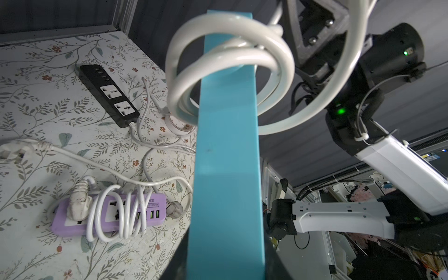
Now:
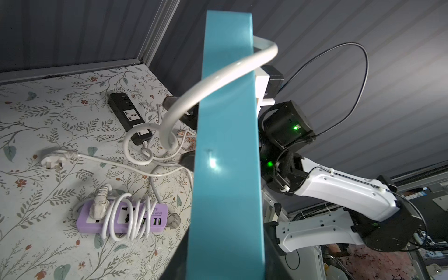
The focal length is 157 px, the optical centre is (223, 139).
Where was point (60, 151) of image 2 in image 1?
[22, 140]
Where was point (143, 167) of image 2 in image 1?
[132, 153]
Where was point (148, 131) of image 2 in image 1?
[134, 110]
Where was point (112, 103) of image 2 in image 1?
[84, 78]
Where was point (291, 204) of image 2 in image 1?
[297, 178]
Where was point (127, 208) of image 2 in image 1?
[115, 203]
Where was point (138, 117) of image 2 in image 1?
[119, 94]
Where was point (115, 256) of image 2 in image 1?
[110, 258]
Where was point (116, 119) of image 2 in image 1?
[92, 98]
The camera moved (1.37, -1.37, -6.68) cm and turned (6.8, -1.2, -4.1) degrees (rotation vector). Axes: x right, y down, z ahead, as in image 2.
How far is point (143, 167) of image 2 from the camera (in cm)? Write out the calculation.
Match in image 1: (132, 153)
Lens distortion: small
Corrected for the turn = (132, 153) rotated by (-6.8, 1.2, 4.1) degrees = (134, 165)
Parallax in x = 134 - 143 = -9 px, too small to triangulate
Depth ≈ 44.7 cm
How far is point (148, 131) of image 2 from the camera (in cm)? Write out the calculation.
Match in image 1: (134, 110)
Lens distortion: small
Corrected for the turn = (134, 110) rotated by (-6.8, 1.2, 4.1) degrees = (141, 123)
Parallax in y = 123 - 131 = -8 px, too small to triangulate
Depth ≈ 48.1 cm
